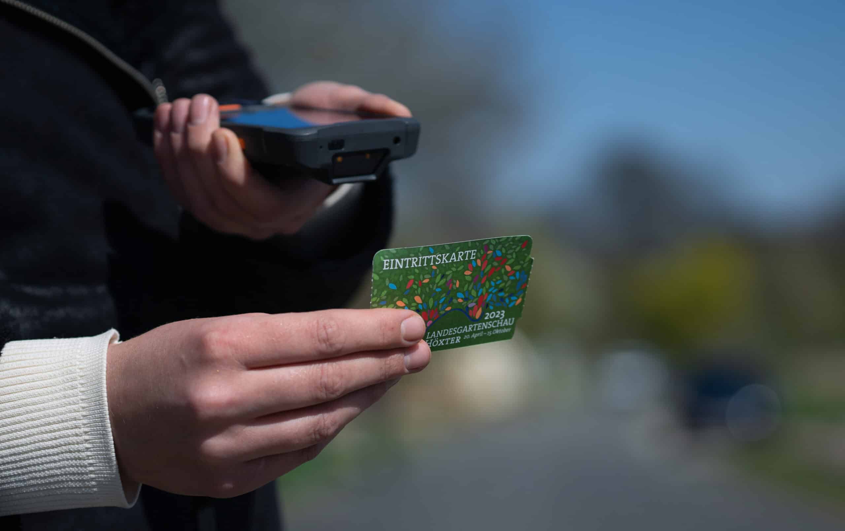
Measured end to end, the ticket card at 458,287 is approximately 8.1 cm.
